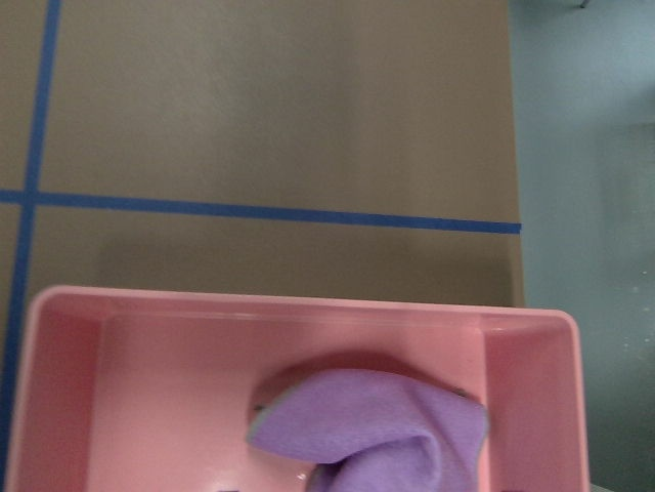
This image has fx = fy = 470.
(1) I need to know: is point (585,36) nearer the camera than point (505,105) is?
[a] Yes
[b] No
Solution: [b]
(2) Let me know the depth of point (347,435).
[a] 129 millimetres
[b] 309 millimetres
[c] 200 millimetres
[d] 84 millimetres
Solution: [b]
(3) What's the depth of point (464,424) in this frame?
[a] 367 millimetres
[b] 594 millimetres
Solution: [a]
